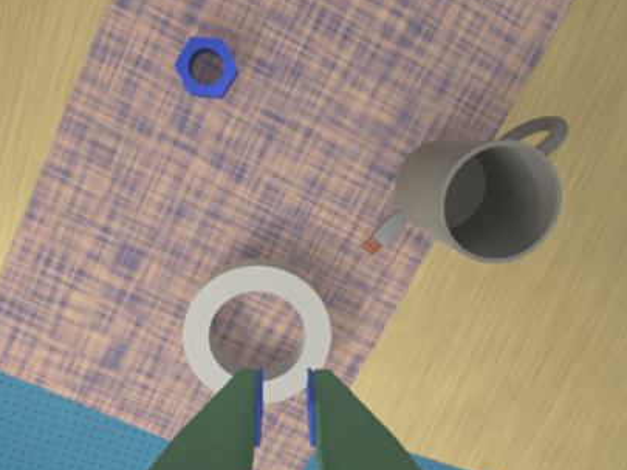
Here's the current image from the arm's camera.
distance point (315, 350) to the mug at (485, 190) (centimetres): 18.3
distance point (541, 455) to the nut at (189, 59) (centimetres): 44.9
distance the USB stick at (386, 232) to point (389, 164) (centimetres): 5.3
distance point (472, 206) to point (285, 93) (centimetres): 17.1
